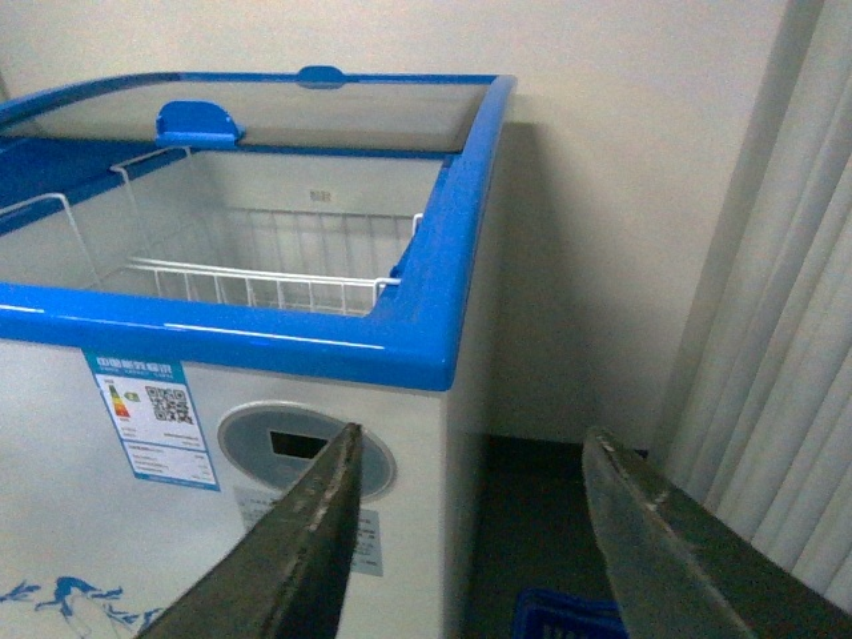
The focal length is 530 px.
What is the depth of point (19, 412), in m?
0.360
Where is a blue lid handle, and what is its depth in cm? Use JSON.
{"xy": [188, 123], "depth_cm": 49.9}
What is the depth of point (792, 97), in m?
0.589
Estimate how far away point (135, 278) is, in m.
0.687
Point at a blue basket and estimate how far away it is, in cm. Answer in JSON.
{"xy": [546, 613], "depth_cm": 73.5}
